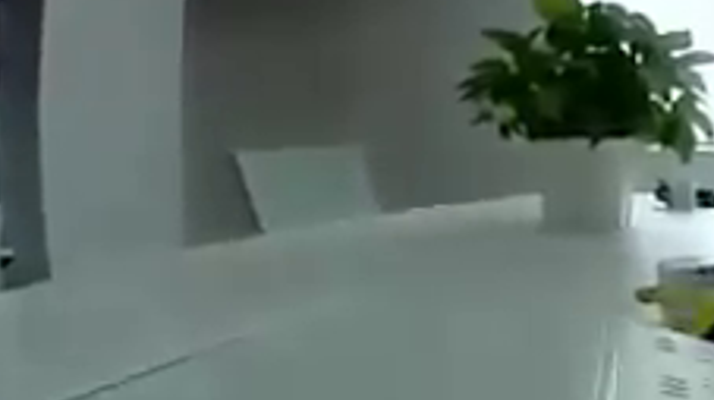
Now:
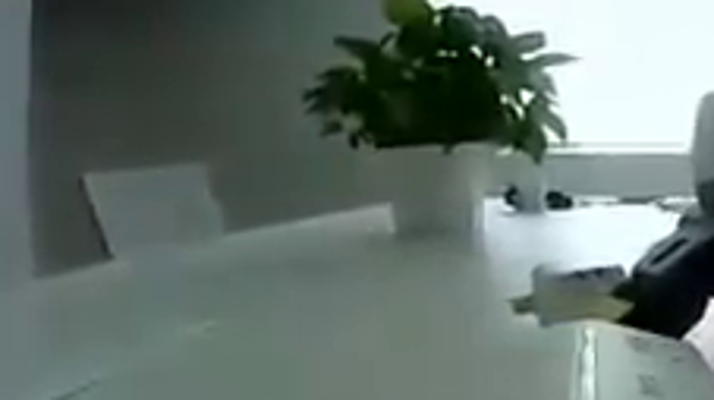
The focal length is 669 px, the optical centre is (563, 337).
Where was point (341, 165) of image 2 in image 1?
[494, 154]
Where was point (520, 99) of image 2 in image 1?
[668, 96]
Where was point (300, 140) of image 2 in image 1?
[453, 128]
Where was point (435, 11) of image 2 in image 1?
[584, 6]
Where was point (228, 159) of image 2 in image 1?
[383, 143]
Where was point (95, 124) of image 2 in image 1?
[250, 104]
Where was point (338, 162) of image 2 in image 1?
[491, 151]
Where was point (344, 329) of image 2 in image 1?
[476, 312]
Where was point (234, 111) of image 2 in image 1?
[389, 97]
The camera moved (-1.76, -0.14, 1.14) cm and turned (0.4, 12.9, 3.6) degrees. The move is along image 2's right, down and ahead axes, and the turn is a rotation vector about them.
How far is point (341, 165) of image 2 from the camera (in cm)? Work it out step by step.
Same point in image 1: (494, 154)
Lens distortion: too large to triangulate
Depth by eye ≈ 237.3 cm
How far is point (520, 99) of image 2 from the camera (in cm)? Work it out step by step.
Same point in image 1: (668, 96)
Lens distortion: too large to triangulate
Depth by eye ≈ 89.4 cm
